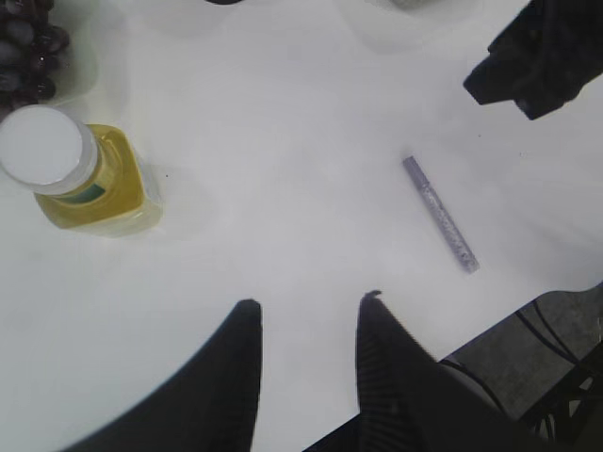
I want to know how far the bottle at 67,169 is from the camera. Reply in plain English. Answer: The bottle at 67,169 sits 0.21 m from the camera.
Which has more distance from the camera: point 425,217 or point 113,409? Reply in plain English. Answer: As for point 113,409 and point 425,217, the farther away is point 425,217.
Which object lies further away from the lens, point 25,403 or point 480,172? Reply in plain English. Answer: Between point 25,403 and point 480,172, the one lying at greater depth is point 480,172.
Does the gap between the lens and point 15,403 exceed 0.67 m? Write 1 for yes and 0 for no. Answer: 0
